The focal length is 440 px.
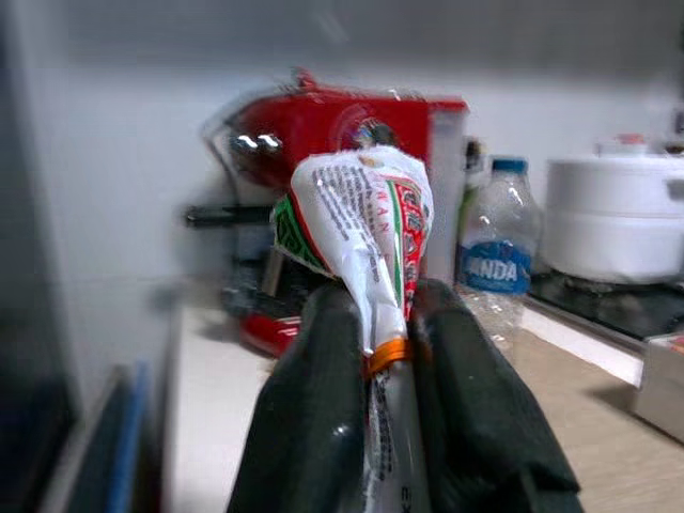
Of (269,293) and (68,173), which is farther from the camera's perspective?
(68,173)

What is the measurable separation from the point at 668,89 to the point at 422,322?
1093mm

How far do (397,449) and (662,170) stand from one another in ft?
2.172

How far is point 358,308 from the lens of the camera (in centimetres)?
8.2

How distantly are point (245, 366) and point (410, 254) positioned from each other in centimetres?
36.5

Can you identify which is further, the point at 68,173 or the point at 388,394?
the point at 68,173

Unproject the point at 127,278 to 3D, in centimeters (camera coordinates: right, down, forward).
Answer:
(-29.0, 3.0, 57.7)

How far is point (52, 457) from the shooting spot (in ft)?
1.348

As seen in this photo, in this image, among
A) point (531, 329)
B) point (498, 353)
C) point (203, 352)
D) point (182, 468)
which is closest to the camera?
point (498, 353)

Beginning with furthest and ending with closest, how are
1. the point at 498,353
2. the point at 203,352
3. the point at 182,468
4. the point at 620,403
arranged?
the point at 203,352 > the point at 620,403 > the point at 182,468 > the point at 498,353

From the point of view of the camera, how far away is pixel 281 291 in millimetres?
448

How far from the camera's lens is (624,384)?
403 millimetres

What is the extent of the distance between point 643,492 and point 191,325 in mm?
456

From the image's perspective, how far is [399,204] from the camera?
0.352 ft

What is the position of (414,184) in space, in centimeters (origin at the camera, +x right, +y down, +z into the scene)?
(1.9, -1.9, 11.8)

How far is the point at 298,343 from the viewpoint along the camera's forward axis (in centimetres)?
6.9

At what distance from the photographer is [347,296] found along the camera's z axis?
83 mm

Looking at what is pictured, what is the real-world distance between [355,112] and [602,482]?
0.355m

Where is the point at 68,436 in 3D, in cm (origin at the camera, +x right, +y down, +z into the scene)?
(-29.2, 19.0, 45.7)

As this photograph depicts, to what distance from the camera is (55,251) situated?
1.775ft

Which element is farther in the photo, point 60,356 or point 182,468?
point 60,356

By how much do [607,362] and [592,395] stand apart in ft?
0.282

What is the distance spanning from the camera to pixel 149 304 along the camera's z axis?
59.4 centimetres
